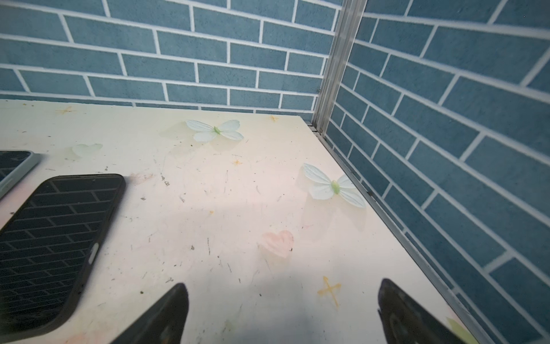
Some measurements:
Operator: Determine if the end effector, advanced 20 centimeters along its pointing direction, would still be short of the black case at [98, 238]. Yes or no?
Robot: No
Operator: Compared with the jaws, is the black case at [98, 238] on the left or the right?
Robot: From what I can see, left.
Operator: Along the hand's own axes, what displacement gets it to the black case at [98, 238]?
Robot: The gripper should go 16.6 centimeters left, 3.8 centimeters down and 7.8 centimeters forward.
